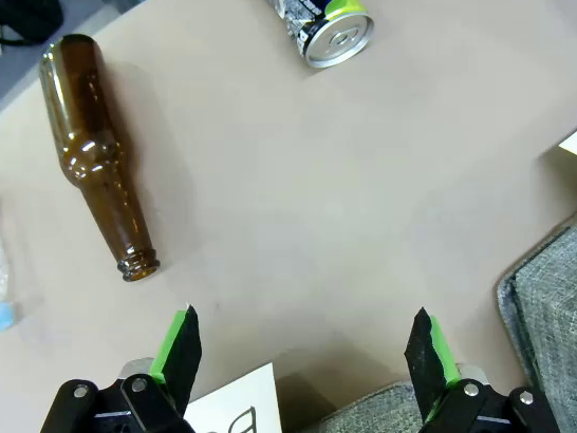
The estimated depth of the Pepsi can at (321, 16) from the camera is 211 mm.
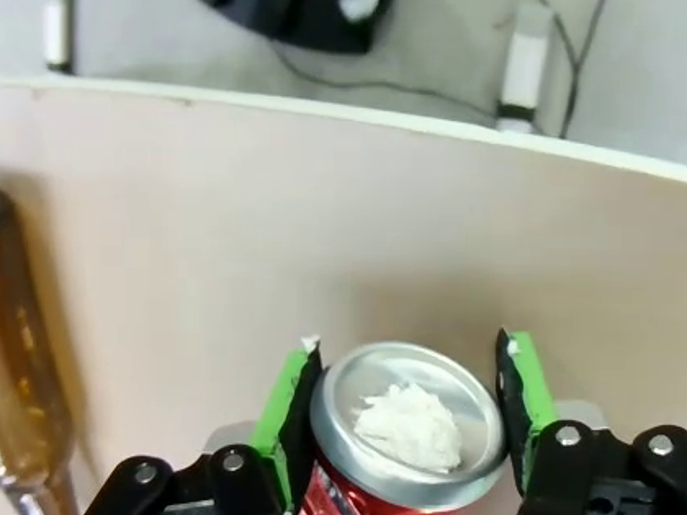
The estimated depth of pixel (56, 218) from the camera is 196 mm.
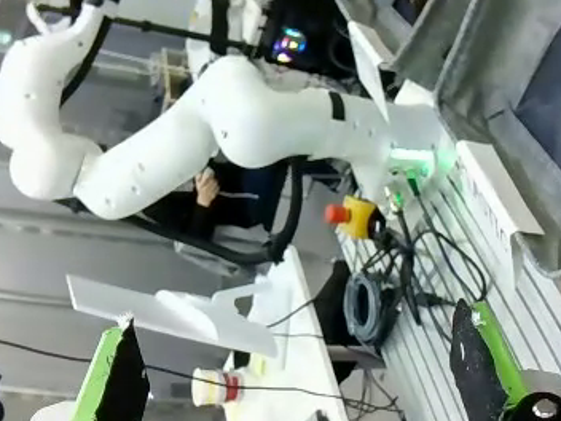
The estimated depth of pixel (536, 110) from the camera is 583 mm.
